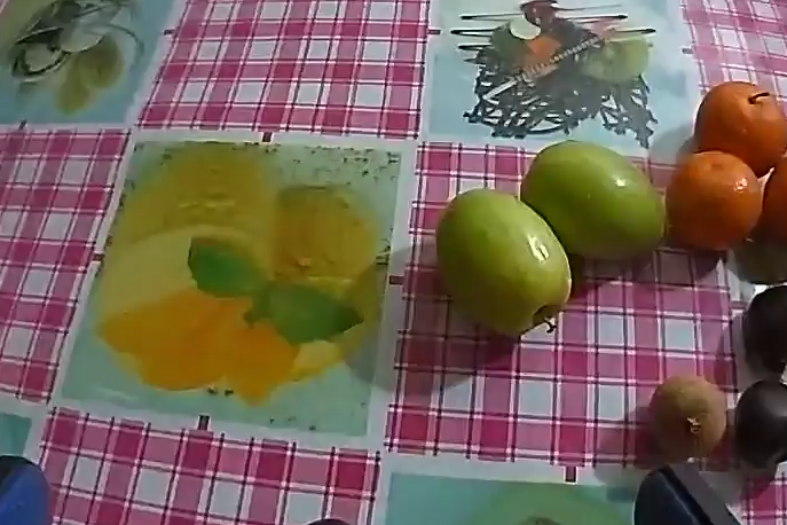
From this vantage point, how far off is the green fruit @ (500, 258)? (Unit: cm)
The camera is 21.3 centimeters from the green fruit @ (500, 258).

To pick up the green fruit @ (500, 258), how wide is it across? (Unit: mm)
About 49 millimeters across.

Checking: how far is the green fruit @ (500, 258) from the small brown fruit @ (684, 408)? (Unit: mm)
About 76 millimeters apart.

